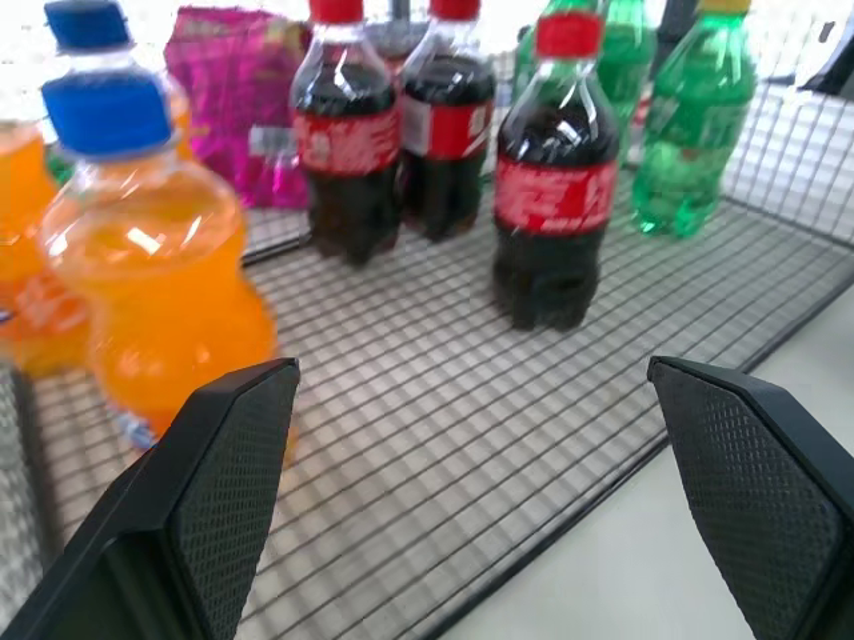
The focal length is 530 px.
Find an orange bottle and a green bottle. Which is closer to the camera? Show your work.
Orange bottle: pixel (143, 234), depth ≈ 14.8 cm
Green bottle: pixel (703, 87), depth ≈ 32.2 cm
Compare the depths: 14.8 < 32.2
Answer: orange bottle
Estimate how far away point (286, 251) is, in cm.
36.8
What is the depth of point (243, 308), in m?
0.182
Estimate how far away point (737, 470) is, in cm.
7.6
